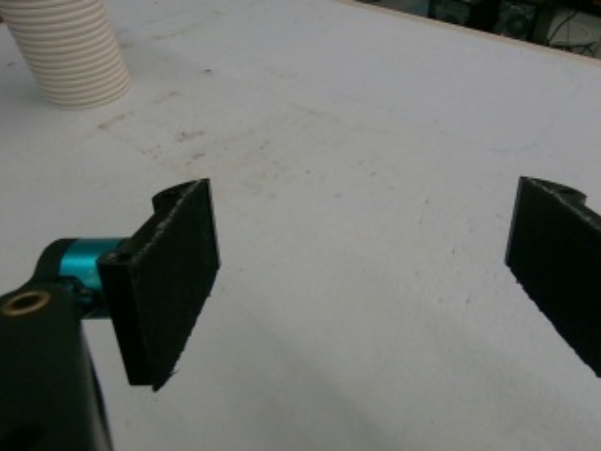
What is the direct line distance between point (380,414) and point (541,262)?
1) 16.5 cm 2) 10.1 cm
2)
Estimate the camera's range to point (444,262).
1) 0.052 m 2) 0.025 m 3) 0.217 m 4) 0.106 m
3)
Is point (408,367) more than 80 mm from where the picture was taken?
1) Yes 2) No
1)
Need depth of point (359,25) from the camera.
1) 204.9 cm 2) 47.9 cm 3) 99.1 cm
2)
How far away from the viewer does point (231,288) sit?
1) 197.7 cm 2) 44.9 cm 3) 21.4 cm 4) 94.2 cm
3)
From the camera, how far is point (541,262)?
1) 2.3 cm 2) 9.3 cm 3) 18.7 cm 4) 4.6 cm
2)
